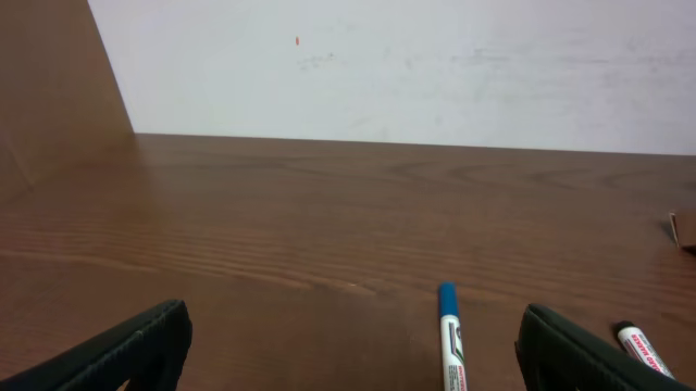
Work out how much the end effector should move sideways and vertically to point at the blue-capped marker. right 7.6 cm; down 13.6 cm
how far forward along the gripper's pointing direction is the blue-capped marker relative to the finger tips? roughly 12.3 cm
